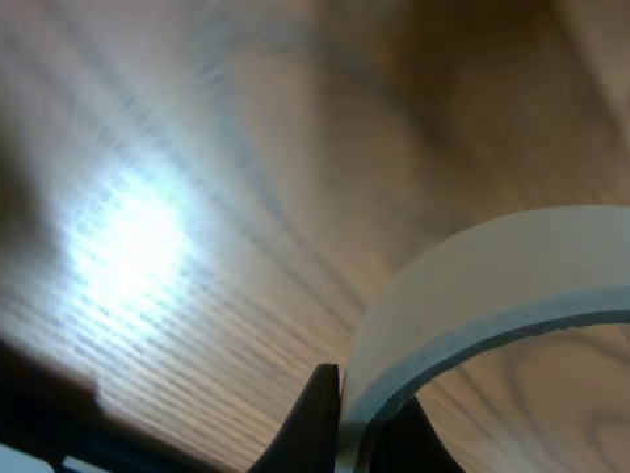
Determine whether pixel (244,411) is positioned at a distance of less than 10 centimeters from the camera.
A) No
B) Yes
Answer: A) No
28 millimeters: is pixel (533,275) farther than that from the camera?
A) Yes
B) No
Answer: A) Yes
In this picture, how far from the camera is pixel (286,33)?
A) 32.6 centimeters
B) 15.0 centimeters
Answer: B) 15.0 centimeters
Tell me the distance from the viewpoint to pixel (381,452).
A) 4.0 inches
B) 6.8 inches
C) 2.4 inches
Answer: C) 2.4 inches
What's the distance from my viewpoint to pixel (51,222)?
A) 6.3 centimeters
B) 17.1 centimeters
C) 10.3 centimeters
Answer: B) 17.1 centimeters
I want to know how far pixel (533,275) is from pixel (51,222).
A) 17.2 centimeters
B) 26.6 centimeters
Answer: A) 17.2 centimeters
